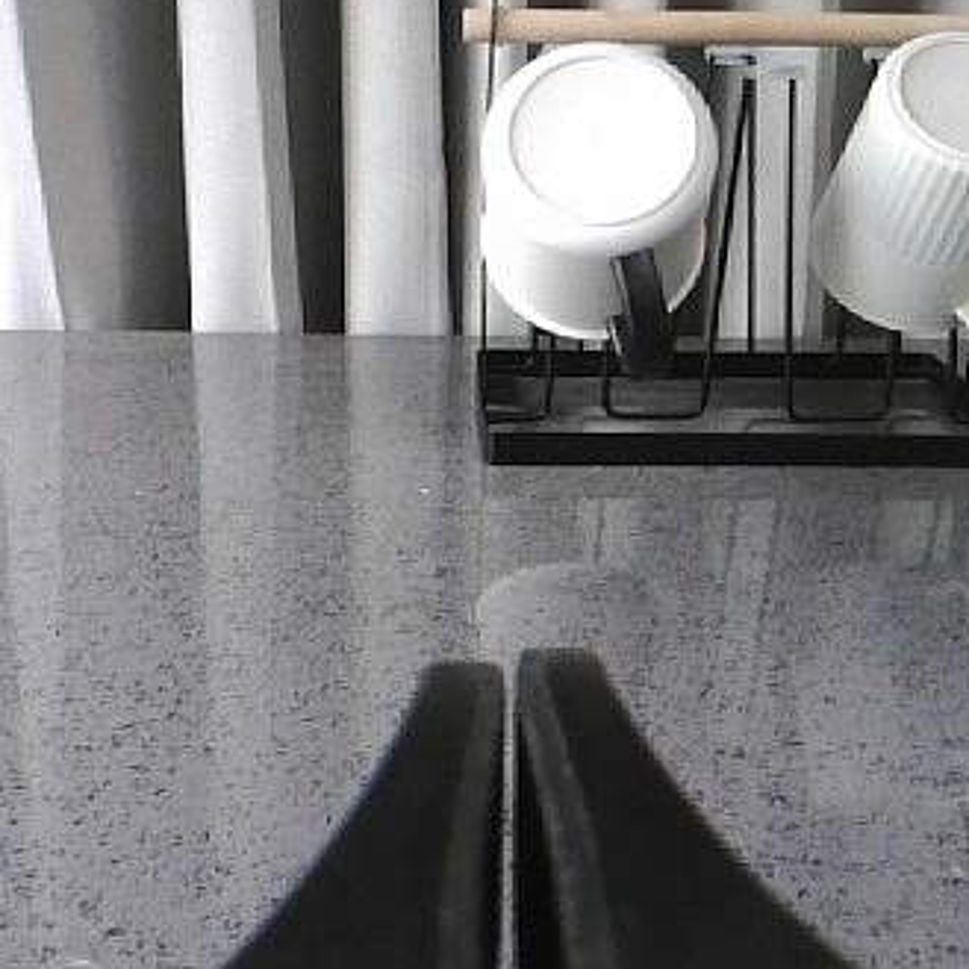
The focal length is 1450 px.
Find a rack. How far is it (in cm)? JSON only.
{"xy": [846, 396], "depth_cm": 67.0}
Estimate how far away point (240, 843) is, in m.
0.339
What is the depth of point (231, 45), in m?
0.742
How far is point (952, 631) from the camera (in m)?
0.455
